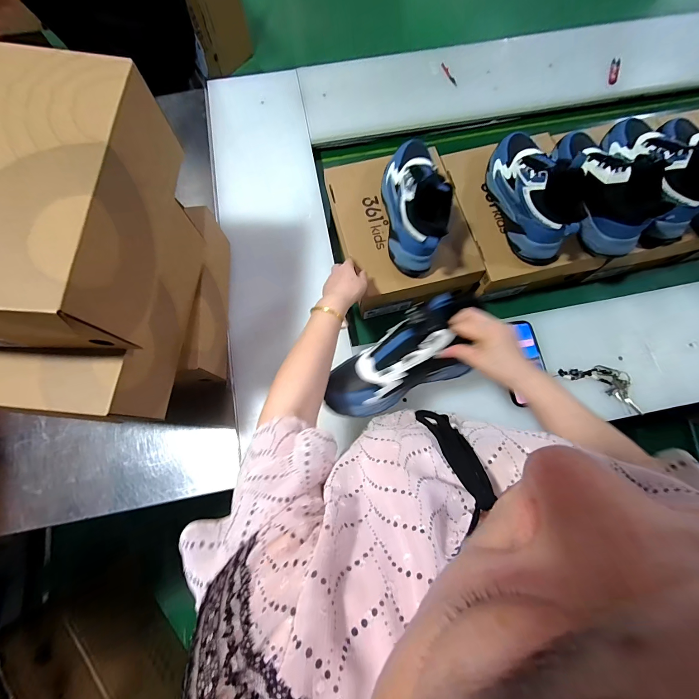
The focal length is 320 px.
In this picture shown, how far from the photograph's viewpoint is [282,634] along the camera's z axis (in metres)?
0.157

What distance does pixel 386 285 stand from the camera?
1.999 feet

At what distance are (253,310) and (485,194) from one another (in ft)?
1.805

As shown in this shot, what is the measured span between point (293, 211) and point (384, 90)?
44.8 centimetres

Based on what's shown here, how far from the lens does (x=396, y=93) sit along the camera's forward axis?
855 mm

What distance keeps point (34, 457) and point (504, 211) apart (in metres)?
0.998

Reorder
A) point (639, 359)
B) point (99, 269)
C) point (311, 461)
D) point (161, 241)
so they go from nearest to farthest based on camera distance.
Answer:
point (311, 461), point (99, 269), point (161, 241), point (639, 359)

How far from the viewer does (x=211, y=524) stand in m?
0.244

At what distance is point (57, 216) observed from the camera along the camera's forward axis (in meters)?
0.306

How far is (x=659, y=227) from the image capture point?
1.970ft

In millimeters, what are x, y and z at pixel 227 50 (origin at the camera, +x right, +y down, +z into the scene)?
(-647, -1580, 1689)

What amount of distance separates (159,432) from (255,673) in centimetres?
55.0

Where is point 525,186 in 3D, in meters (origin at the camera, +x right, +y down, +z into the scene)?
(0.310, -0.286, 0.561)

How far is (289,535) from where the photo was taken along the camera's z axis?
21.4 centimetres

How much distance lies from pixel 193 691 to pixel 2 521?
692 mm

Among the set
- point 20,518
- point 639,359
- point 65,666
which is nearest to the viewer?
point 20,518

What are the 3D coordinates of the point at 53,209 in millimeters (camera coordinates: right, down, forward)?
(-284, -134, 307)

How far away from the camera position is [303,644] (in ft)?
0.492

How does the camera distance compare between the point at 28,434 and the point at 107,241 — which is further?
the point at 28,434

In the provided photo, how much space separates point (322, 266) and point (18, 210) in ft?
1.594

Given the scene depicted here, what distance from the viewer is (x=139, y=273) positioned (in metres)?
0.388

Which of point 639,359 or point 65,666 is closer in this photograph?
point 639,359
